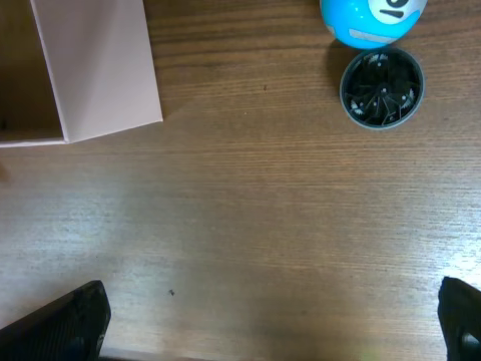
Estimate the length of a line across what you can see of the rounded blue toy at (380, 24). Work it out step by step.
Actual size ≈ 4.9 cm
Endpoints: (326, 24), (414, 24)
Size in the image = 414 - 326 = 88 px
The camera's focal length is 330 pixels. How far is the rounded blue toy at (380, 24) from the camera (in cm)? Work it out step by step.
Depth = focal length × actual size / size in the image = 330 × 4.9 / 88 = 18.4 cm
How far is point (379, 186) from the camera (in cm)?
25.3
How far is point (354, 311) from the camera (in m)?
0.291
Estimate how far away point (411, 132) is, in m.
0.236
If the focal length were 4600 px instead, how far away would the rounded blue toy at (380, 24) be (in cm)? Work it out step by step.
Depth = focal length × actual size / size in the image = 4600 × 4.9 / 88 = 256.1 cm
